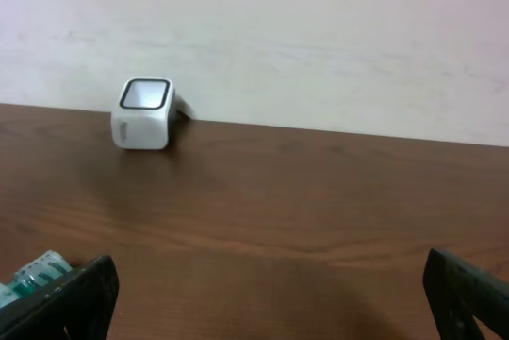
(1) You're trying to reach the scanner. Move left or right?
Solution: left
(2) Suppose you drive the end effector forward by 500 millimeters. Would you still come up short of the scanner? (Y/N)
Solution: N.
